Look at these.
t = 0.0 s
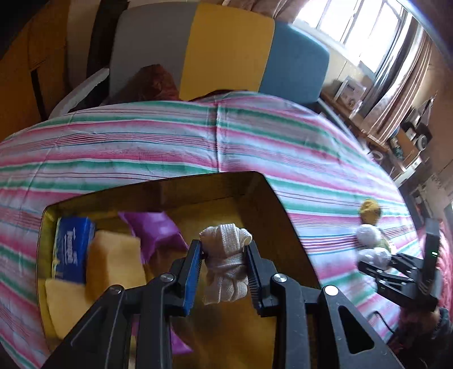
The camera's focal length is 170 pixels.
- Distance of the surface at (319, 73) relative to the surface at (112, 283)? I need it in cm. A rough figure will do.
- 111 centimetres
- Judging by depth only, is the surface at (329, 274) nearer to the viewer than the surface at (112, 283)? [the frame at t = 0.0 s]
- no
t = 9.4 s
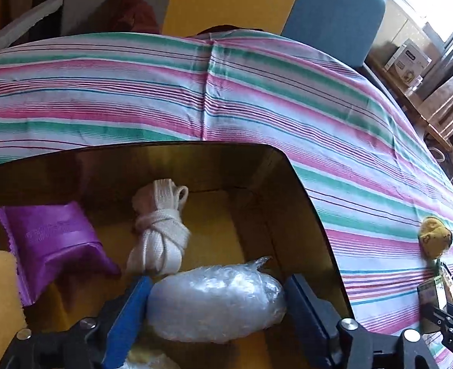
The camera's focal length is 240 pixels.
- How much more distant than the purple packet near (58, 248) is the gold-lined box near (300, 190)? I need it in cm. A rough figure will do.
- 5 centimetres
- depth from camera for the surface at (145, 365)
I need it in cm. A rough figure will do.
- 8 centimetres
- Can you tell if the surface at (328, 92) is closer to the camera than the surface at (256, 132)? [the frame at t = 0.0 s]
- no
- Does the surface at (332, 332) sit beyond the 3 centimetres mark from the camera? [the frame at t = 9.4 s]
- yes
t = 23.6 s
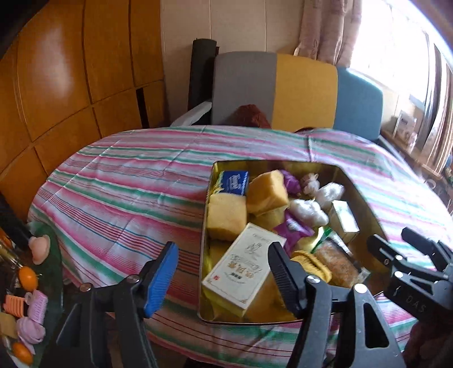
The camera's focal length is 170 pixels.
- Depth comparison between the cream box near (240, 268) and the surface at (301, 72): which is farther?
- the surface at (301, 72)
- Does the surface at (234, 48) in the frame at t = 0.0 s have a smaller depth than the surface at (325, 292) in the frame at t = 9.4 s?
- no
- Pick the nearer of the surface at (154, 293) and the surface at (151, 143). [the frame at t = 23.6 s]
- the surface at (154, 293)
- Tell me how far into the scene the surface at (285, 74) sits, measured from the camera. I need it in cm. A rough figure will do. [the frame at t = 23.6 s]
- 76 centimetres
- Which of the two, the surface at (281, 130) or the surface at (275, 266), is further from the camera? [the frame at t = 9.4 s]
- the surface at (281, 130)
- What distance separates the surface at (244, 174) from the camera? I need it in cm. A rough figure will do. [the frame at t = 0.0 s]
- 20 centimetres
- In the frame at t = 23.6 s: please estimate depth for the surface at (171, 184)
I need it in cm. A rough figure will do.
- 36 centimetres
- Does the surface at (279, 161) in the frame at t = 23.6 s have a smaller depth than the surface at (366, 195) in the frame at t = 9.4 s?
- no
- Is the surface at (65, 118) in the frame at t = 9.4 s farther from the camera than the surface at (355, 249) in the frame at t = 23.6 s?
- no
